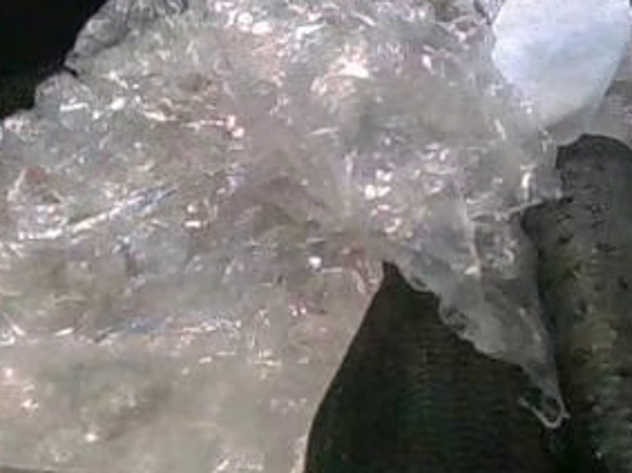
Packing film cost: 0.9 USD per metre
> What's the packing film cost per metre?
0.9 USD
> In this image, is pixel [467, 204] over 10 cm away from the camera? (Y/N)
N.
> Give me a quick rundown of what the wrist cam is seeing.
A crumpled, shiny, see-through plastic sheet fills most of the view. Dark textured surfaces show at the lower right and right edge, with a black patch in the top left corner. A pale, smooth piece sits at the top right.
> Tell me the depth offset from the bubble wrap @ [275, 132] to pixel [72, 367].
~2.8 cm.
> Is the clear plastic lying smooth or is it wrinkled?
It's wrinkled and crumpled all over.
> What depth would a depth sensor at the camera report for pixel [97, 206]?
~11.8 cm.
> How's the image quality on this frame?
Soft and blurry, with bright glare spots
